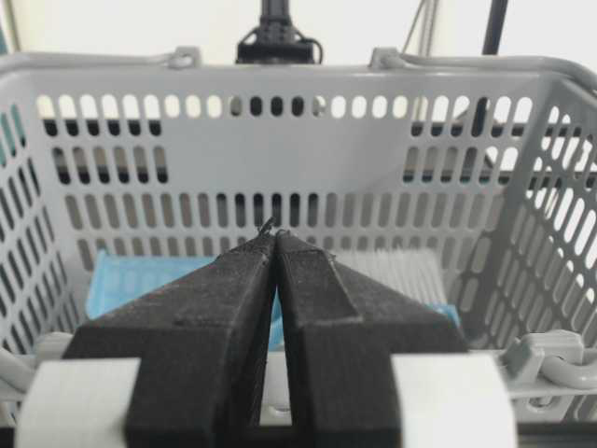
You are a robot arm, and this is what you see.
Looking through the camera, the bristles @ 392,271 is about 20in away.
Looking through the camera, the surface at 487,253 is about 22in away.
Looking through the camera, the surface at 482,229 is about 22in away.
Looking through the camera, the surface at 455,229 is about 22in away.
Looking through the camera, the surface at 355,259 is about 21in away.
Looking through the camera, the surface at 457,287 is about 23in away.
